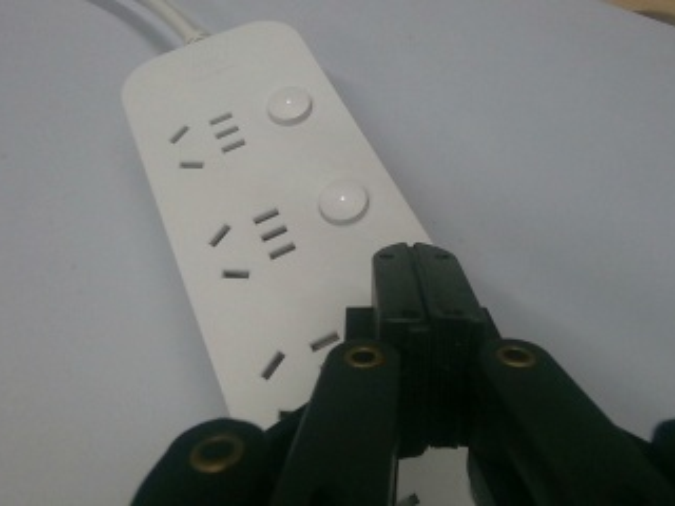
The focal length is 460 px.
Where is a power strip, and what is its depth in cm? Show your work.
Pixel: (281, 203)
Edges: (176, 254), (388, 178)
Span in pixels = √((388 − 176)² + (254 − 178)²) = 225 px
Physical span ≈ 6.5 cm
Depth = focal length × physical span / span in pixels = 460 × 6.5 / 225 = 13.3 cm
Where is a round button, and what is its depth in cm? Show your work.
Pixel: (290, 100)
Edges: (268, 106), (311, 106)
Span in pixels = 311 − 268 = 43 px
Physical span ≈ 1.4 cm
Depth = focal length × physical span / span in pixels = 460 × 1.4 / 43 = 15.0 cm
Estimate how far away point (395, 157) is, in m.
0.178
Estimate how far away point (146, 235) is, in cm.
16.8
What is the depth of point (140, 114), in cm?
15.1
